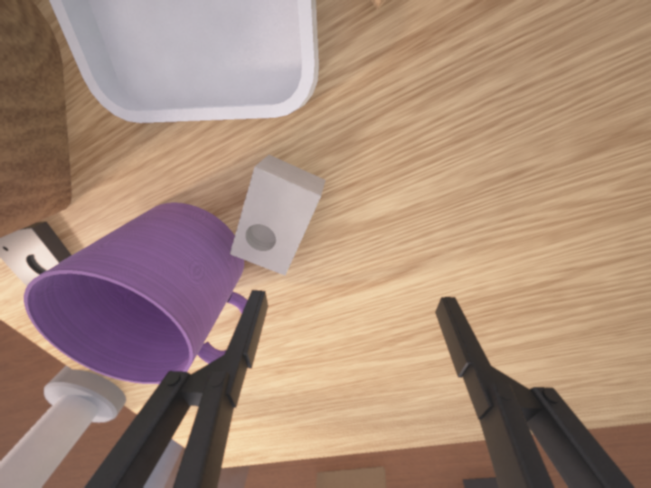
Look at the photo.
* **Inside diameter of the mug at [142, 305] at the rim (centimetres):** 8.7 cm
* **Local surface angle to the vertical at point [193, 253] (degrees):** 1°
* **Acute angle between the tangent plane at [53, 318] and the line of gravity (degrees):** 0°
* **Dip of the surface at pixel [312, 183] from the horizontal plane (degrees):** 90°
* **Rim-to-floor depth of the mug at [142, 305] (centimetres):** 8.4 cm
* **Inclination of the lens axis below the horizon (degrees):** 58°
